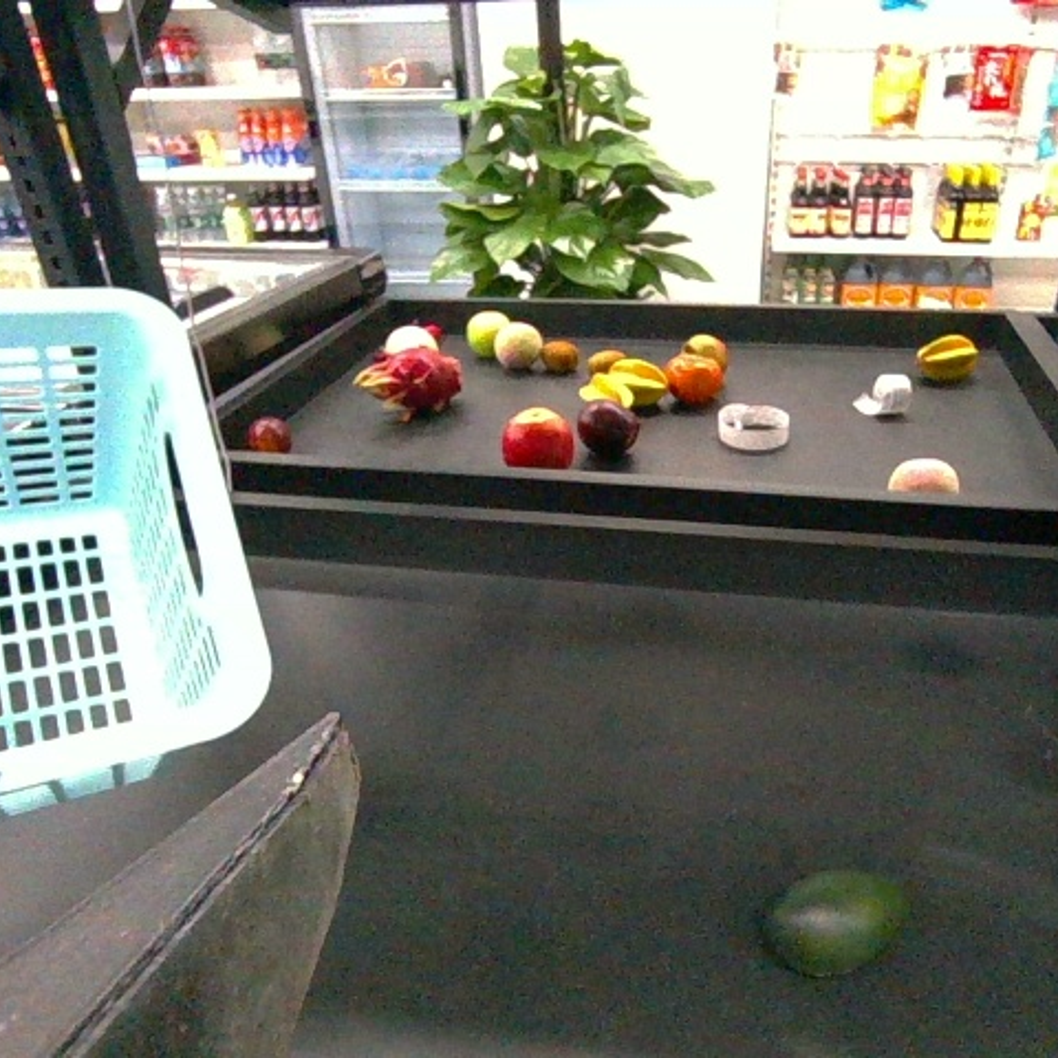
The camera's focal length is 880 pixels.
Input: What's the camera depth reading for the green fruit seen at (838, 915)? (in m) Number only.
Output: 0.535
Input: How far does the camera sit from the basket seen at (89, 629)? (in m) Number only.
Output: 0.549
Input: What's your best estimate of how long the green fruit seen at (838, 915) is? (in m) Number only.
Output: 0.088
